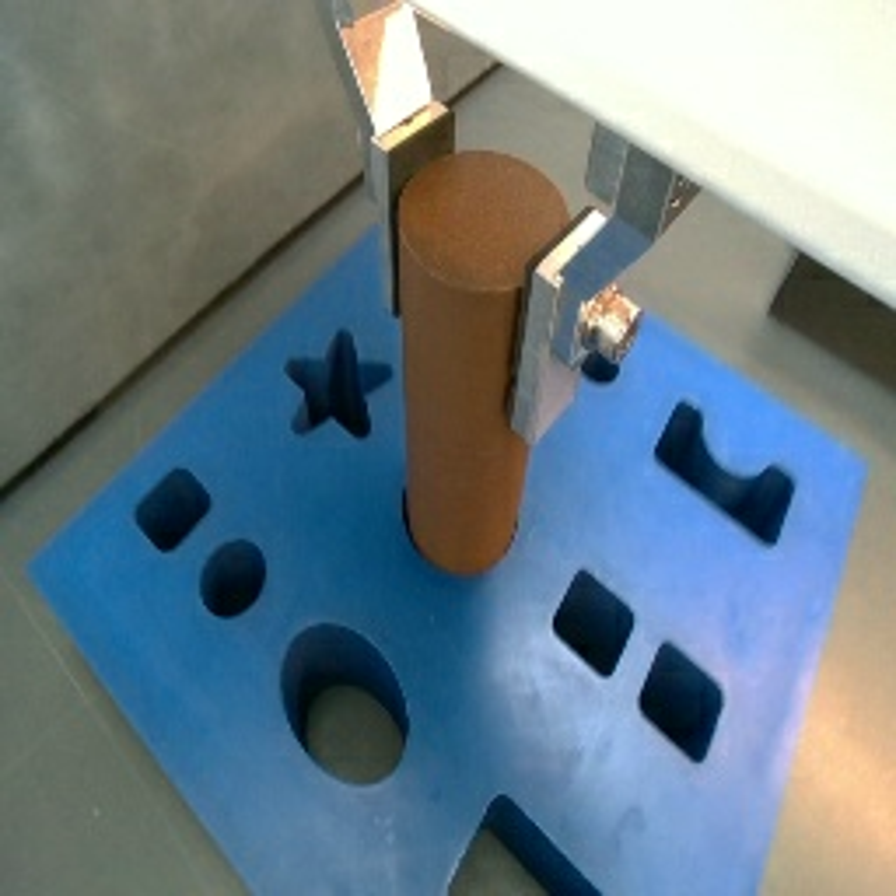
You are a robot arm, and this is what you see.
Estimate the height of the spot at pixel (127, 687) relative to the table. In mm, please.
Its height is 50 mm.
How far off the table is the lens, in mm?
It's 225 mm up.
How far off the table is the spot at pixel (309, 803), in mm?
Its height is 51 mm.
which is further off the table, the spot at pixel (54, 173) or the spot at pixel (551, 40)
The spot at pixel (551, 40) is higher.
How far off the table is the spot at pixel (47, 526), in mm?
It's 0 mm up.
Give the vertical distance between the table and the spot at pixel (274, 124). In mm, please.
It's 39 mm up.
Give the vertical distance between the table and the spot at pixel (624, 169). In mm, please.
It's 167 mm up.
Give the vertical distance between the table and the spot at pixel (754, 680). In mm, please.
Its height is 51 mm.
